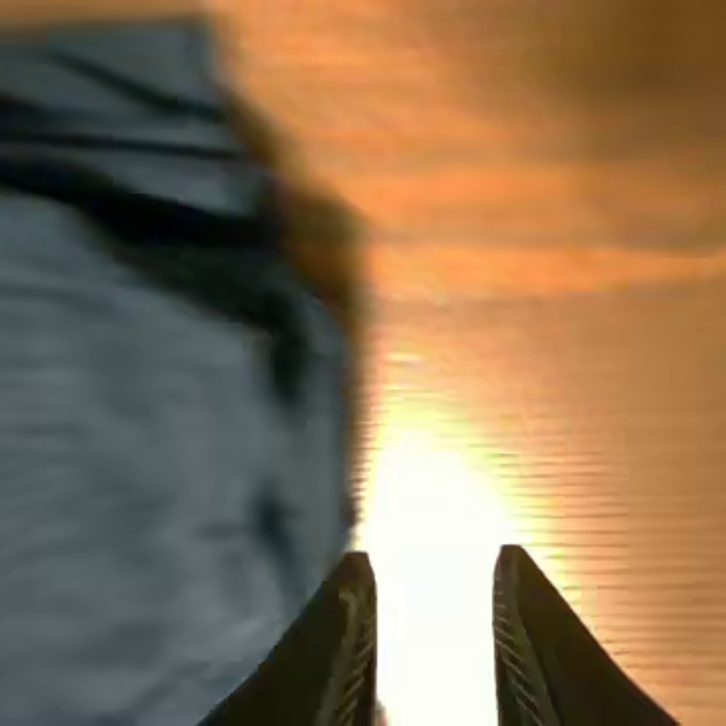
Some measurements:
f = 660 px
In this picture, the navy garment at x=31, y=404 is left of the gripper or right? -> left
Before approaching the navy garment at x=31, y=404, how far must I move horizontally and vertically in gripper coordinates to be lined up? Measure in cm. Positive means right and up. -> (-16, -5)
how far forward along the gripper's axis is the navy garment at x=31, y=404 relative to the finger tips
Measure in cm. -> 16
